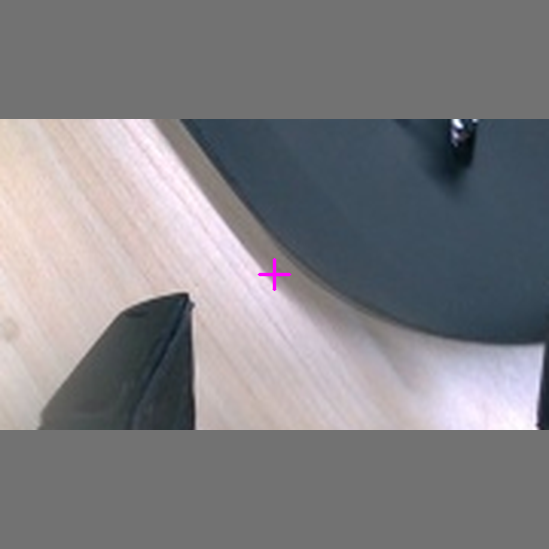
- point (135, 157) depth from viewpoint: 18.7 centimeters
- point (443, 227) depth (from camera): 17.7 centimeters
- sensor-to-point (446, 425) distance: 17.3 centimeters
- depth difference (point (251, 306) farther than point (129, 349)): 9.5 centimeters
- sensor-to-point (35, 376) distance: 18.3 centimeters
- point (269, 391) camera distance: 17.7 centimeters
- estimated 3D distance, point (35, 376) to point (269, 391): 6.5 centimeters
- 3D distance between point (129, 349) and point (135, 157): 11.2 centimeters
